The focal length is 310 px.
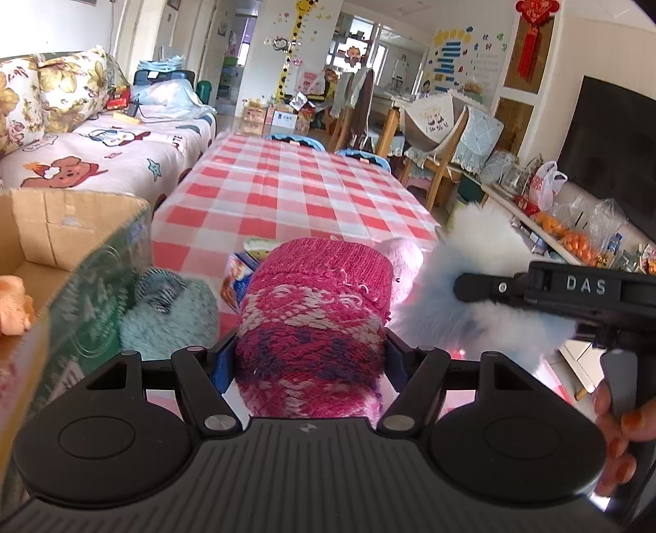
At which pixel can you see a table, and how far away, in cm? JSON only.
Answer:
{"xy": [286, 192], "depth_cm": 59.0}

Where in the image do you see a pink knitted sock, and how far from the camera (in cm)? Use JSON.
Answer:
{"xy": [313, 323], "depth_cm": 10.9}

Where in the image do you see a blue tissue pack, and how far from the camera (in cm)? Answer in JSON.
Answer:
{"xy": [238, 279], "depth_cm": 27.6}

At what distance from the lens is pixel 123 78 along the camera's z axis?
1369mm

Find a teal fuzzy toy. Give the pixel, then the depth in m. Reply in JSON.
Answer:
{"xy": [172, 315], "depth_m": 0.201}

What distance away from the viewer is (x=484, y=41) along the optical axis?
1838 millimetres

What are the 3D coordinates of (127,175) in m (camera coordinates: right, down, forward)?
(-0.484, -0.225, 0.662)

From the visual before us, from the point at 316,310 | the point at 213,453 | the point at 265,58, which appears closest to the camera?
the point at 213,453

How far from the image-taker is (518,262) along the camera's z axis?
149mm

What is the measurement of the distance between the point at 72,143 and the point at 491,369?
49.12 inches

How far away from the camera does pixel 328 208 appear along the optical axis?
1.887 ft

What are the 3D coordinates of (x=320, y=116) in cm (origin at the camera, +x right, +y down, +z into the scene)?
(9.5, -207.9, 402.5)

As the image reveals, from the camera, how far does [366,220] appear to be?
57.6cm

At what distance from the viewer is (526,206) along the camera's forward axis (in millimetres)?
1296

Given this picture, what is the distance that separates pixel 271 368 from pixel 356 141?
92.04 inches

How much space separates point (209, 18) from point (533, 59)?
385.9cm

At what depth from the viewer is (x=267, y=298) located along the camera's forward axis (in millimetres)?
120

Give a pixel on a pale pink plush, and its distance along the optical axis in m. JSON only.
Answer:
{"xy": [404, 256], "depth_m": 0.328}

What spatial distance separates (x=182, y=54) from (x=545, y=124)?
13.069 ft

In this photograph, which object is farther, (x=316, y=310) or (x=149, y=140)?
(x=149, y=140)

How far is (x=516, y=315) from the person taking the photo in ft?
0.46

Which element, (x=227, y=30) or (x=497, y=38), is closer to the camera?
(x=497, y=38)

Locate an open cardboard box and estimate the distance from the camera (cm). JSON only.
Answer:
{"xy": [61, 245], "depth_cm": 23.9}
